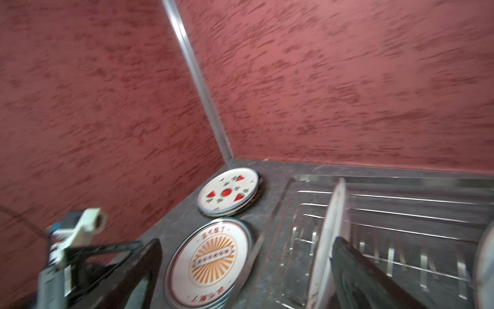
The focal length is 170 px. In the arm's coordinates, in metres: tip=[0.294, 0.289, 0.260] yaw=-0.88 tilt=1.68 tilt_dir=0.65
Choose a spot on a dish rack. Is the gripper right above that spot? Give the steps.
Dish rack: at (419, 221)
Where the gripper would land: below the picture
Offset right in the picture ≈ 0.256 m
Offset up in the picture ≈ 0.183 m
Picture right, in the arm's axes = (cos(yaw), sin(yaw)) = (cos(-0.88), sin(-0.88)) = (0.637, -0.771)
Picture up, in the arm's axes = (-sin(yaw), cos(yaw)) = (0.771, 0.637)
Move = offset right × picture right + offset up × picture up = 0.256 × (0.637, -0.771) + 0.183 × (0.771, 0.637) = (0.304, -0.081) m
Target = tip + move = (0.294, 0.289) + (0.304, -0.081) = (0.598, 0.208) m
Distance to move = √(0.304² + (-0.081)²) = 0.315 m
Lined up (within 0.02 m)? 0.315 ≥ 0.02, so no
